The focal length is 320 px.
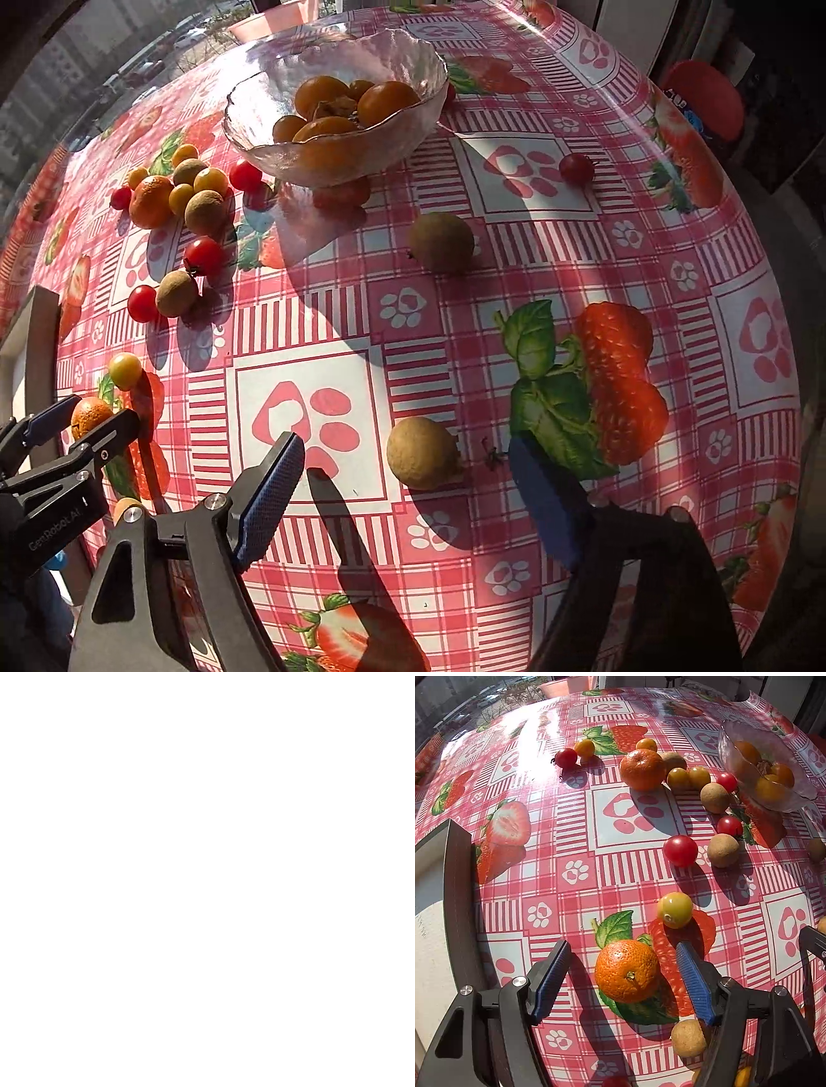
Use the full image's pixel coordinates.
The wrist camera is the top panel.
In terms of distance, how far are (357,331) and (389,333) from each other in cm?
1.3

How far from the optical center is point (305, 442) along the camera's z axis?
0.124 metres

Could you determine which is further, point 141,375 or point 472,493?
point 141,375

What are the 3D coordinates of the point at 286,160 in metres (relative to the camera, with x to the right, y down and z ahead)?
(-0.051, -0.082, 0.112)

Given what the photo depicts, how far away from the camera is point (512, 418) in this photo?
0.121 meters

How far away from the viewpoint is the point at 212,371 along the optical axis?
0.135 metres

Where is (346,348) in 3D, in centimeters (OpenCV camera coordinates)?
(-2.4, -0.2, 13.2)

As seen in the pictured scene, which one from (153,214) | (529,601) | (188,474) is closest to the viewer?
(529,601)

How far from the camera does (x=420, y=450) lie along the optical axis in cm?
10.2

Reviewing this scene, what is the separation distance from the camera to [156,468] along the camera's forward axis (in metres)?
0.126

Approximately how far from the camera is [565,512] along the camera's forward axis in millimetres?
68

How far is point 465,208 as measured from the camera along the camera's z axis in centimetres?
14.3

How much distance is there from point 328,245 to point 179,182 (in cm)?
12.6

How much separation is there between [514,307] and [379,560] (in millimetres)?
123

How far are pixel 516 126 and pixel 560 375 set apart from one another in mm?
157

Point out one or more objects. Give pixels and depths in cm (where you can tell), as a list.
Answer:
- greenish fruit (442,241): 11.8 cm
- tan longan (423,453): 10.1 cm
- glass bowl (413,56)
- red tomato (576,169): 13.1 cm

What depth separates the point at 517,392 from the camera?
0.402ft
